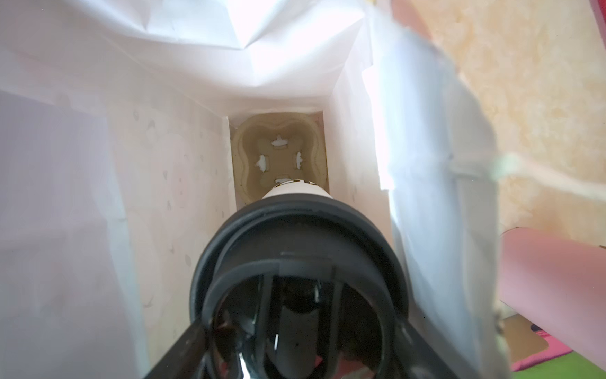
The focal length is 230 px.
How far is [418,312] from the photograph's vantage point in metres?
0.083

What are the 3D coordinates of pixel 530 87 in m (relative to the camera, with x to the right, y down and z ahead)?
(0.308, -0.129, 0.321)

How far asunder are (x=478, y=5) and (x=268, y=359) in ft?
1.424

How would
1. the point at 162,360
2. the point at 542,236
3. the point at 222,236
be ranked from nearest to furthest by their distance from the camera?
1. the point at 162,360
2. the point at 222,236
3. the point at 542,236

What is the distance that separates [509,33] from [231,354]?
0.453 metres

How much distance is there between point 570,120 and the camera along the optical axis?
1.079ft

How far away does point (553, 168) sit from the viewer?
334mm

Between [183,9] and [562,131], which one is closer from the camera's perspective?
[183,9]

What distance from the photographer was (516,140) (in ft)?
1.073

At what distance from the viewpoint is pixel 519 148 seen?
0.329 metres

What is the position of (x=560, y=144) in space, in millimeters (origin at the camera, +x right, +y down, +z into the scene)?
(356, -58, 331)

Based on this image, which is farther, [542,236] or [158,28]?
[542,236]

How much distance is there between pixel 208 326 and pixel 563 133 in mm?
480

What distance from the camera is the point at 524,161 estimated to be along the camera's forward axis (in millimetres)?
332

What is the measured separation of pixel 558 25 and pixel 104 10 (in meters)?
0.498

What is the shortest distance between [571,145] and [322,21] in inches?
17.46

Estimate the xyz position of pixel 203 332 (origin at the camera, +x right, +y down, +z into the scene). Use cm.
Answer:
(-3.0, 4.0, 7.0)

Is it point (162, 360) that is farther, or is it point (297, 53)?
point (297, 53)

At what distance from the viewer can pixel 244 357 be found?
75 millimetres

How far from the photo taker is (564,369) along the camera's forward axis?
31.1 cm

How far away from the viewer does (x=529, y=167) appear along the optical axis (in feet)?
1.090

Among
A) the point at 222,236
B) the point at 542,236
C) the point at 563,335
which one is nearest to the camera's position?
the point at 222,236

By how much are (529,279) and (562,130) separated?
202 mm
